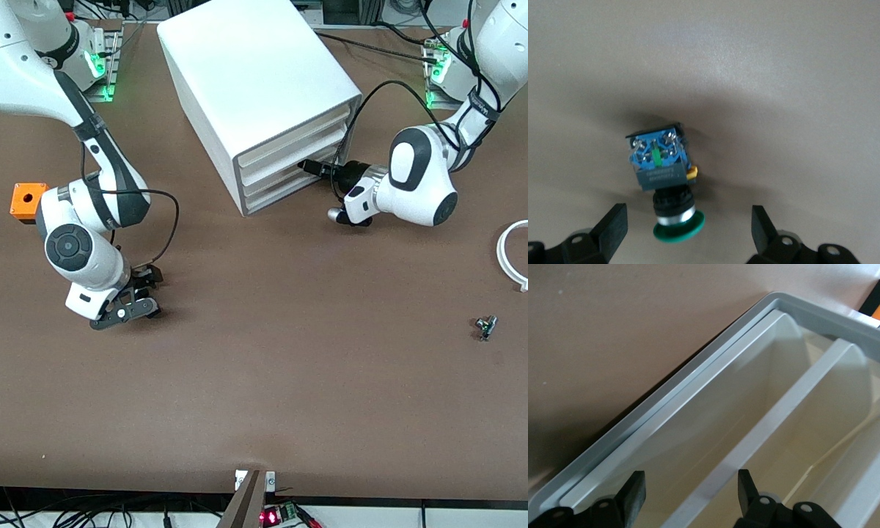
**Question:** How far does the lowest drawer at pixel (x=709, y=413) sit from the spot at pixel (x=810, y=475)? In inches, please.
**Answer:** 11.5 inches

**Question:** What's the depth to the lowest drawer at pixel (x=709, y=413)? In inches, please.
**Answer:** 8.4 inches

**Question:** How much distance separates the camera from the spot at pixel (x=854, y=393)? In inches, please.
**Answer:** 8.5 inches

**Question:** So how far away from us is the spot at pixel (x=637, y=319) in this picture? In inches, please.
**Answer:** 5.1 inches

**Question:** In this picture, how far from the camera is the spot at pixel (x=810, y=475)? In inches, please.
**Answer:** 15.4 inches

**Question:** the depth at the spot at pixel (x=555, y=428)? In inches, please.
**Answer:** 5.4 inches

